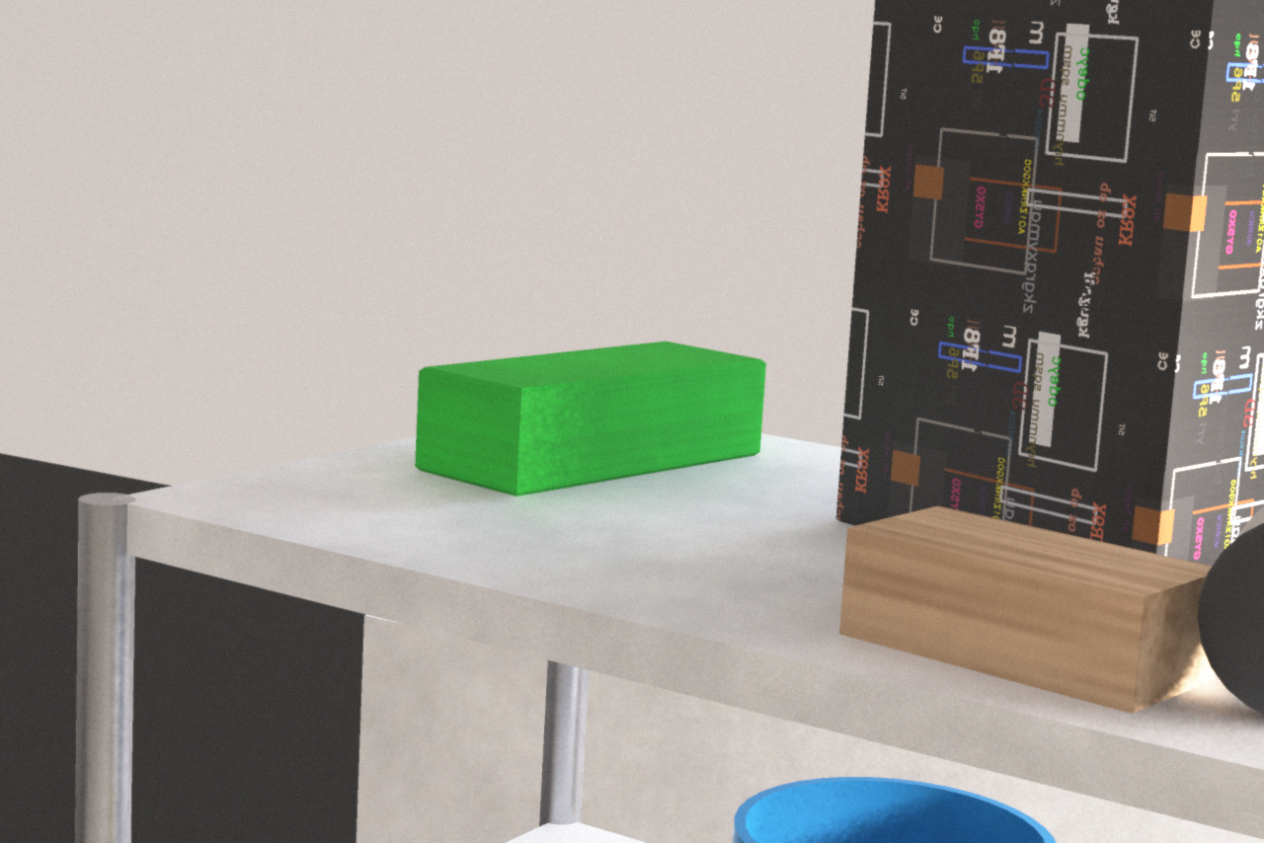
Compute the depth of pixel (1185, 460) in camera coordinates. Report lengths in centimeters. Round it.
55 centimetres
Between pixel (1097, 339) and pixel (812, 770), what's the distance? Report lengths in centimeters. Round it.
61 centimetres
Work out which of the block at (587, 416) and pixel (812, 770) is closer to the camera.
the block at (587, 416)
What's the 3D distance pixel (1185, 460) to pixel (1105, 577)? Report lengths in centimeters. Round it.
9 centimetres
